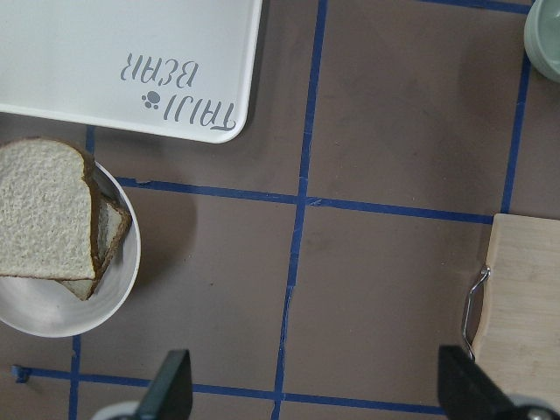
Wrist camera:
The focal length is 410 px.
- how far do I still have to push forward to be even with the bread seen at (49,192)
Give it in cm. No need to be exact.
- About 23 centimeters
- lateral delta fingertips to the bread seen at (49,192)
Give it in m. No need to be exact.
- Left: 0.23 meters
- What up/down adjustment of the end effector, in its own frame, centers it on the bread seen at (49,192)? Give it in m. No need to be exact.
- Up: 0.05 meters
